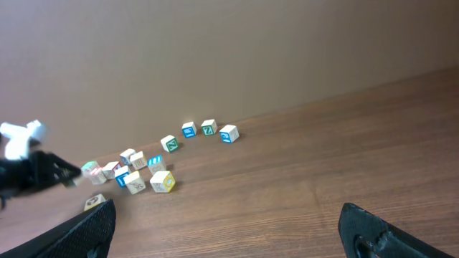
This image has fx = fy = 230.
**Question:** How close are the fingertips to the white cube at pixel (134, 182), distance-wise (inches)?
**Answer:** It's 16 inches.

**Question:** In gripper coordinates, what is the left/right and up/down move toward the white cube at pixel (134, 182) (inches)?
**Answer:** It's 7 inches left and 9 inches down.

